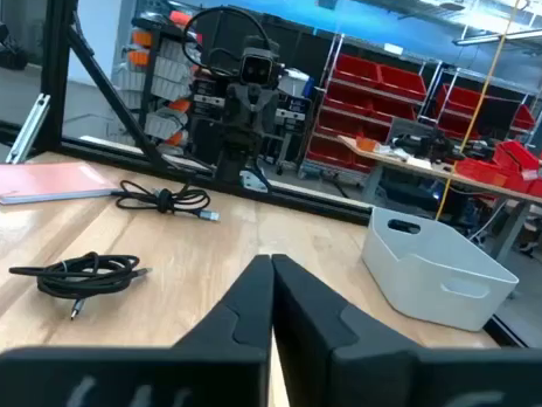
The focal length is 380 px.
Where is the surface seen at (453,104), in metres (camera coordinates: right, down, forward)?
(1.949, -1.063, 4.266)

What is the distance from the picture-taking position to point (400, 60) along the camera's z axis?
4.342m

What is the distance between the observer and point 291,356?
0.081 m

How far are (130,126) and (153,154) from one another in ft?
0.217

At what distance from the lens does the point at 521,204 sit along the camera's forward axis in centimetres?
297.1

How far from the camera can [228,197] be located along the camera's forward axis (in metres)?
0.716

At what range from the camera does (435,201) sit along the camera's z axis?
333.0cm

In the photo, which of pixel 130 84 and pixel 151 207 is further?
pixel 130 84

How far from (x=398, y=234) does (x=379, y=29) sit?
15.159 feet

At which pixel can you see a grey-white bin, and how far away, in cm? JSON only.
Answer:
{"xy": [435, 267], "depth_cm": 45.6}

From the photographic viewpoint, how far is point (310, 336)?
68 mm

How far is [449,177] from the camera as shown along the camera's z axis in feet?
8.125

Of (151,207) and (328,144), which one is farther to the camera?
(328,144)

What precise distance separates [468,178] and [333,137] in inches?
70.99

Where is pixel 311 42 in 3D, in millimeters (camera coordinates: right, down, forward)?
(416, -1704, 4064)

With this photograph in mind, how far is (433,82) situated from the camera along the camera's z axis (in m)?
4.342

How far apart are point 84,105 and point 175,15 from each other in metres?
2.464

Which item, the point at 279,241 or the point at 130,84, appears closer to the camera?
the point at 279,241
